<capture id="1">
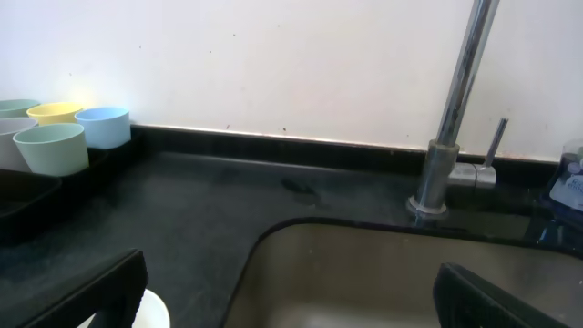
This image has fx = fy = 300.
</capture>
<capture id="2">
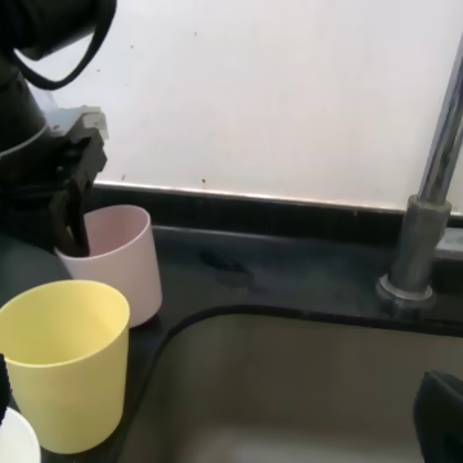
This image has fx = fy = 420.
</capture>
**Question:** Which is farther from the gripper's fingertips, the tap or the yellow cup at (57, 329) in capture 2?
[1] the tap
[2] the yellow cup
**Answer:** [1] the tap

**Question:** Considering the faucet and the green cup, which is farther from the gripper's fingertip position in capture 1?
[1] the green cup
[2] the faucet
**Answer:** [1] the green cup

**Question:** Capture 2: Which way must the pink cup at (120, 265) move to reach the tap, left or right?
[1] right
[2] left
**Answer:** [1] right

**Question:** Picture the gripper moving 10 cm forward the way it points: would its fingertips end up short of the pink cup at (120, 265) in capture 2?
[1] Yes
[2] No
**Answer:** [1] Yes

